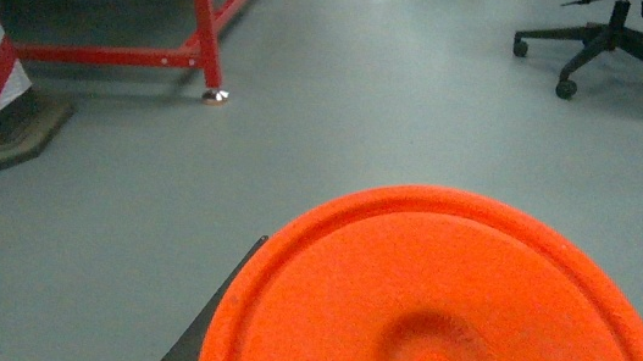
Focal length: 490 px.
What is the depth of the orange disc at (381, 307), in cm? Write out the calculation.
True size ≈ 6.1 cm
Edges: (217, 307), (632, 307)
Size in the image = 632 - 217 = 415 px
Depth = focal length · true size / size in the image = 490 · 6.1 / 415 = 7.2 cm
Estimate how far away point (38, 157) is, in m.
1.184
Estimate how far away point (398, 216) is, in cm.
7.4
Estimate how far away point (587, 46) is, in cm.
163.8
